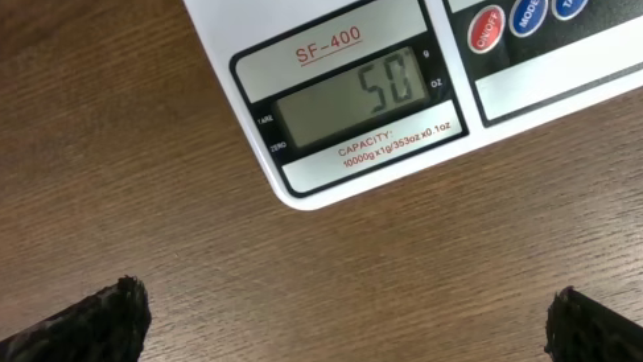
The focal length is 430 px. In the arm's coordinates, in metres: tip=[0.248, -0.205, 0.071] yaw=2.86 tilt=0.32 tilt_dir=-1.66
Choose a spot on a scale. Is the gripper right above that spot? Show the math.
Scale: pixel (409, 37)
Where the gripper would land: (365, 212)
Gap right in the picture ≈ 0.015 m
Gap up in the picture ≈ 0.067 m
Picture right, in the arm's axes = (cos(yaw), sin(yaw)) = (cos(2.86), sin(2.86)) = (-0.961, 0.278)
Picture up, in the arm's axes = (-sin(yaw), cos(yaw)) = (-0.278, -0.961)
Move = gap right × picture right + gap up × picture up = 0.015 × (-0.961, 0.278) + 0.067 × (-0.278, -0.961) = (-0.033, -0.060) m
New position = tip + move = (0.248, -0.205) + (-0.033, -0.060) = (0.215, -0.265) m
Length of the move = √((-0.033)² + (-0.060)²) = 0.068 m
Lined up (within 0.02 m)? 0.068 ≥ 0.02, so no
